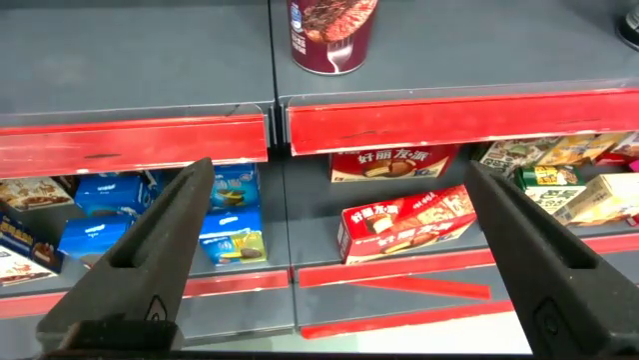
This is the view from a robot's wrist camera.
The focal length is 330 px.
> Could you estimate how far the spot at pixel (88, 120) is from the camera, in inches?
Approx. 9.4 inches.
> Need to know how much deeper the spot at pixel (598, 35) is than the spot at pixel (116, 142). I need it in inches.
Approx. 2.3 inches.
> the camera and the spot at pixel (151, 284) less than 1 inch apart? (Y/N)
N.
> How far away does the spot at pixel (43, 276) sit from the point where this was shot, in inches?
Approx. 19.5 inches.
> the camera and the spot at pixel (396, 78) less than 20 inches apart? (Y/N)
Y.
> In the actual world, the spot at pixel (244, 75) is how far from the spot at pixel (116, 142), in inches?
Approx. 4.2 inches.
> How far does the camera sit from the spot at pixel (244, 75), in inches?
Approx. 10.5 inches.
